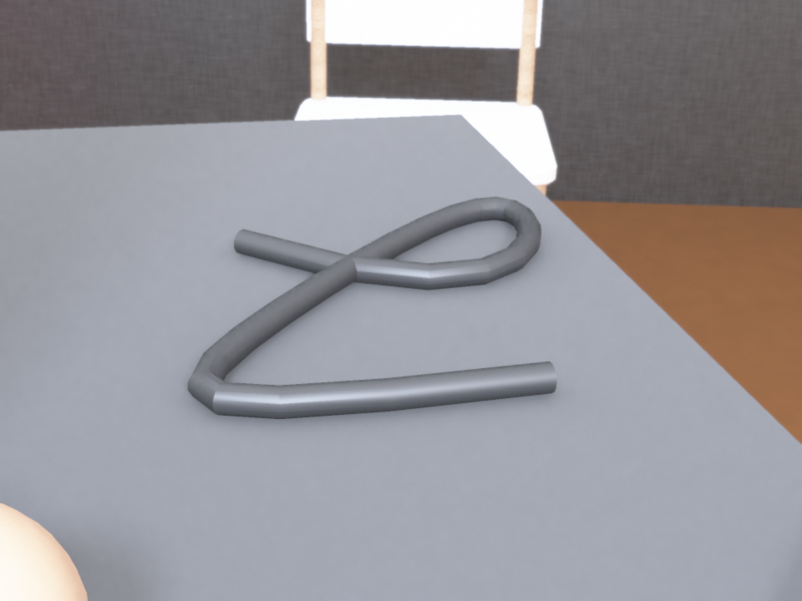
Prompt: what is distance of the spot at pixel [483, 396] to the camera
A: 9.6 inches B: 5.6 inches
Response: A

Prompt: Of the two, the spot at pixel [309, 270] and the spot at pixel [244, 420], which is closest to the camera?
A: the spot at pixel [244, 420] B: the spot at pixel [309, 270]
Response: A

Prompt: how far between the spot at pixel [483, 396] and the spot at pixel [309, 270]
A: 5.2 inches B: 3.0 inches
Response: B

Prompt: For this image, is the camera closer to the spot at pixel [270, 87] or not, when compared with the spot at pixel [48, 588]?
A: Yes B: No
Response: B

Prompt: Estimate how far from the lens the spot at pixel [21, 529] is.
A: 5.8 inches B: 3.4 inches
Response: A

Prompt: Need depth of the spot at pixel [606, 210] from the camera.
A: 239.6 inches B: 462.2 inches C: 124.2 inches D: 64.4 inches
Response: C

